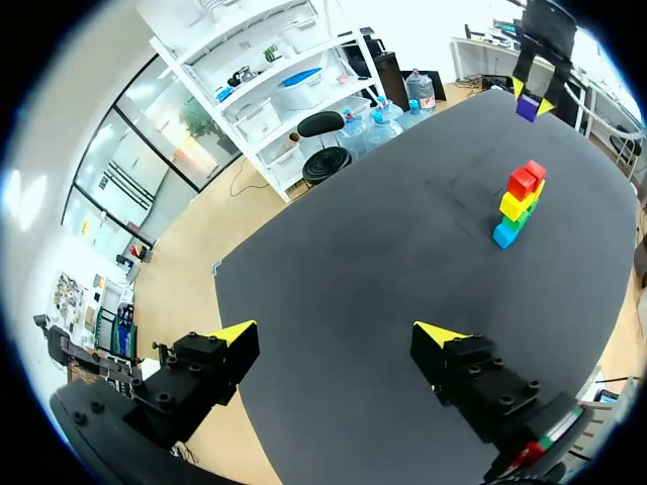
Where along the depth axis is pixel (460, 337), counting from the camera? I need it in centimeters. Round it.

7 cm from the camera.

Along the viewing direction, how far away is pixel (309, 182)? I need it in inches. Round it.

It's 47 in away.

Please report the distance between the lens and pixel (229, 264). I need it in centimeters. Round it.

Maybe 49 cm.

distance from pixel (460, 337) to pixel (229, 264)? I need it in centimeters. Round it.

Around 52 cm.

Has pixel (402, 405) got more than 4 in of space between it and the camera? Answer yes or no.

Yes

